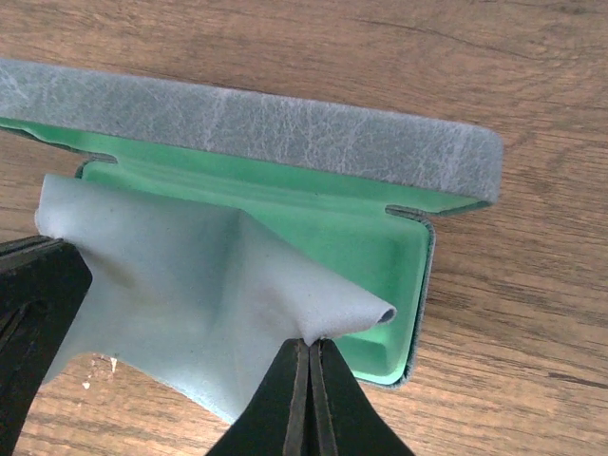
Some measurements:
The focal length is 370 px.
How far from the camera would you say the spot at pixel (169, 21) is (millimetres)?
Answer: 192 mm
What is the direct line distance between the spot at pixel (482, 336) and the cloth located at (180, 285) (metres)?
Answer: 0.120 m
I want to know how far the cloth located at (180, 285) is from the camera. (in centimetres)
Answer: 11.9 cm
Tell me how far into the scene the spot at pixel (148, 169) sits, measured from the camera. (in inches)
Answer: 6.5 in
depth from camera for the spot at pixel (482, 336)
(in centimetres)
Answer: 15.1 cm
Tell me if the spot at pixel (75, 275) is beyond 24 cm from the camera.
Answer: nope
